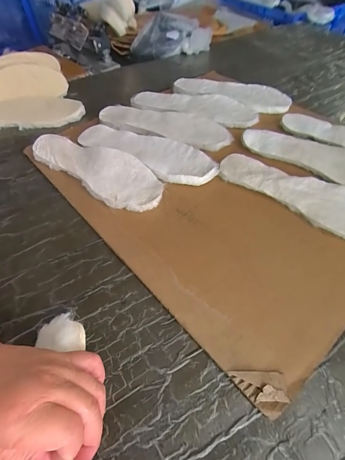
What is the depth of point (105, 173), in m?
0.46
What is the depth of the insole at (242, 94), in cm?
63.4
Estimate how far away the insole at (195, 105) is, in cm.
60.3
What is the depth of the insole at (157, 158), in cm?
50.0
